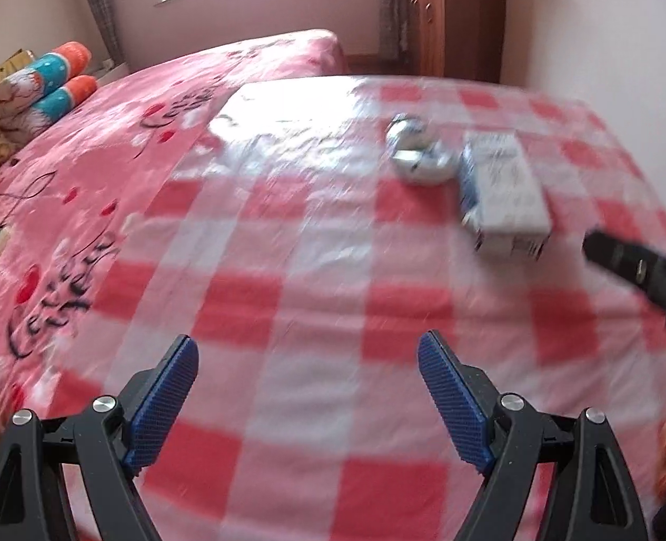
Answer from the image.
1. Would you say the pink sheet seen at (118, 139) lies more than 40 in from where the camera is? Reply YES or NO.
NO
2. Say the depth of the wrapper seen at (417, 151).
11 in
3. How far is the pink sheet seen at (118, 139) away from the carton seen at (504, 192)?
35 in
4. Depth estimate for point (333, 332), please.
8 in
5. How far away does the carton seen at (504, 192) sit from the point where this was shot?
8 in
6. Order the wooden cabinet seen at (454, 8) and point (179, 166) by distance to the camera: which is closest?
point (179, 166)
7. Give me the depth of point (457, 150).
12 in
8. the camera and point (269, 86) more than 7 in apart? Reply YES or NO.
YES
